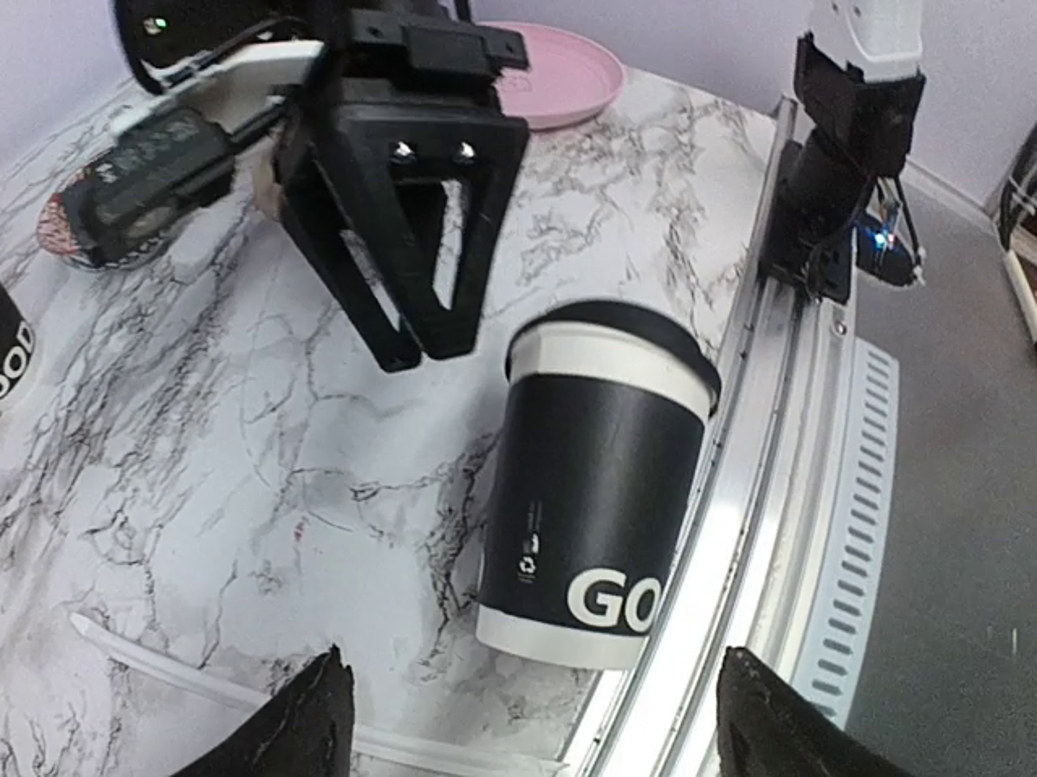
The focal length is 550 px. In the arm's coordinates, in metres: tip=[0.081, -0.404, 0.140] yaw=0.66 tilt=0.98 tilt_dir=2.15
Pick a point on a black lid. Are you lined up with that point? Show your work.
Black lid: pixel (642, 322)
Spot straight below the gripper: (502, 691)
Gap right in the image: about 0.042 m
Gap up in the image: about 0.113 m
Image right, in the arm's axes = (cos(yaw), sin(yaw)) = (cos(0.66), sin(0.66)) = (0.790, 0.613)
Image up, in the arm's axes = (-sin(yaw), cos(yaw)) = (-0.613, 0.790)
Move = gap right * image right + gap up * image up = 0.042 * (0.790, 0.613) + 0.113 * (-0.613, 0.790) = (-0.036, 0.115) m
Goal = tip + move = (0.081, -0.404) + (-0.036, 0.115) = (0.045, -0.289) m
Length of the move = sqrt((-0.036)^2 + 0.115^2) = 0.121 m
Lined up (within 0.02 m)? 0.121 >= 0.02, so no
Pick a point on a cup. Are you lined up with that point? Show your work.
Cup: pixel (613, 395)
Spot straight below the gripper: (502, 691)
Gap right in the image: about 0.030 m
Gap up in the image: about 0.088 m
Image right, in the arm's axes = (cos(yaw), sin(yaw)) = (cos(0.66), sin(0.66)) = (0.790, 0.613)
Image up, in the arm's axes = (-sin(yaw), cos(yaw)) = (-0.613, 0.790)
Move = gap right * image right + gap up * image up = 0.030 * (0.790, 0.613) + 0.088 * (-0.613, 0.790) = (-0.030, 0.088) m
Goal = tip + move = (0.081, -0.404) + (-0.030, 0.088) = (0.051, -0.316) m
Length of the move = sqrt((-0.030)^2 + 0.088^2) = 0.093 m
Lined up (within 0.02 m)? 0.093 >= 0.02, so no
